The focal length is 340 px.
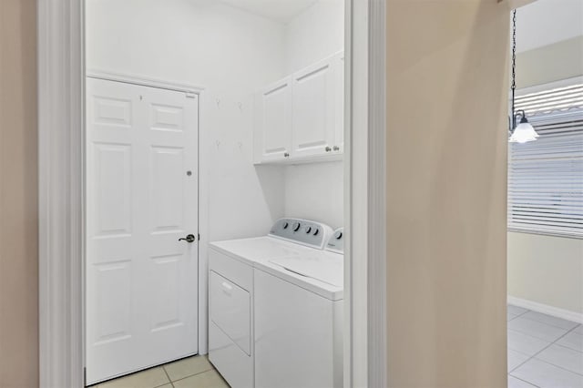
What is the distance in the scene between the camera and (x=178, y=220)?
263cm

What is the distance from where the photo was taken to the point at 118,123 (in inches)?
94.3

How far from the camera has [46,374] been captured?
66 centimetres

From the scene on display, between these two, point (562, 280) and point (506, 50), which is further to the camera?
point (562, 280)

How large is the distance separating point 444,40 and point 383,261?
88cm

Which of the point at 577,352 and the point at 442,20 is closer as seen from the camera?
the point at 442,20

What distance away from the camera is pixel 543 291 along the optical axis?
11.9ft

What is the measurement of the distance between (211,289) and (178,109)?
1422mm

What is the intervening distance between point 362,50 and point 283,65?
229 cm

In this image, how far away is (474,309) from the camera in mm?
1444

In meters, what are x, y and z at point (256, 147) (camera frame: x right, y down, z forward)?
(-0.31, -0.41, 2.96)

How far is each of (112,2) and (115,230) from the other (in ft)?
5.31

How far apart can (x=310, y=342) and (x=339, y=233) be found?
898mm

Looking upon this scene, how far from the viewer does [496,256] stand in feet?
5.05

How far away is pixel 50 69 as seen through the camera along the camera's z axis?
651 millimetres

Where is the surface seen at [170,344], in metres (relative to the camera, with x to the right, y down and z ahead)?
(-0.93, 1.17, 2.60)

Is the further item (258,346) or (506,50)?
(258,346)

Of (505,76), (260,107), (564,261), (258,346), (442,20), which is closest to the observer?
(442,20)

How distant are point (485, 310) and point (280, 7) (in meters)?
2.74

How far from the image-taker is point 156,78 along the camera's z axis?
253 centimetres

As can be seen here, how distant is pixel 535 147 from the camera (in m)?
3.74

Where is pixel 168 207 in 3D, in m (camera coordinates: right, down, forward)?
(-0.95, 0.10, 2.59)

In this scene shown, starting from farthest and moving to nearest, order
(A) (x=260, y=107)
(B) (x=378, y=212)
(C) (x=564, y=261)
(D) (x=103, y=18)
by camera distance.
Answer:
1. (C) (x=564, y=261)
2. (A) (x=260, y=107)
3. (D) (x=103, y=18)
4. (B) (x=378, y=212)
